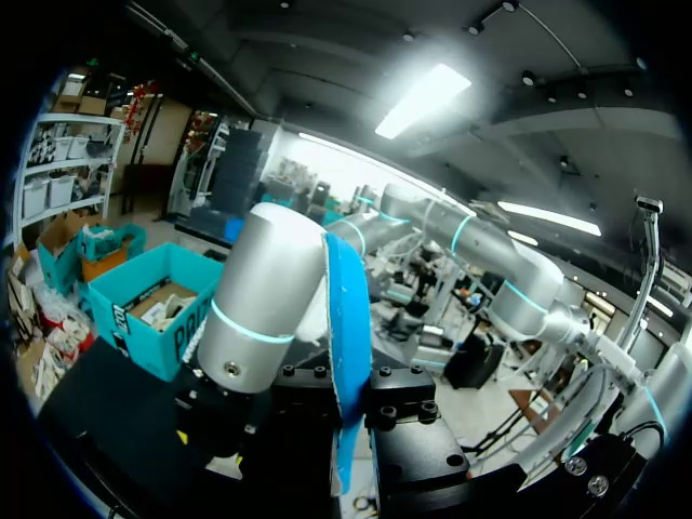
In this picture, how far from the camera is point (243, 285) (meters)? Digits only.
0.18
i need the depth for point (289, 145)
Give it in meters. Digits only.
4.20
Of point (495, 406) and point (304, 130), which sits deeper in the scene?
point (304, 130)
